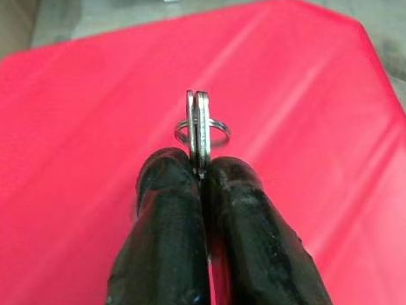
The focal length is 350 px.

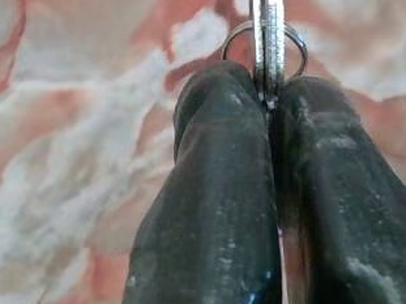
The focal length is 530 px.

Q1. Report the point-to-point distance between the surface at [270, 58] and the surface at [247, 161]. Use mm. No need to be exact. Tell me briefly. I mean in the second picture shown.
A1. That's roughly 35 mm.

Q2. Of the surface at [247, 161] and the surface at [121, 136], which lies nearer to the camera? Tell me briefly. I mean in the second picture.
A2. The nearer one is the surface at [247, 161].

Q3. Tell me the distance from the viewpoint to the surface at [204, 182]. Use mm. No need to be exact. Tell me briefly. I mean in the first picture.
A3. Around 90 mm.

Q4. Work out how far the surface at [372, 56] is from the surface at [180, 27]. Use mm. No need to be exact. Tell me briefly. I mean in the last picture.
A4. It comes to 114 mm.

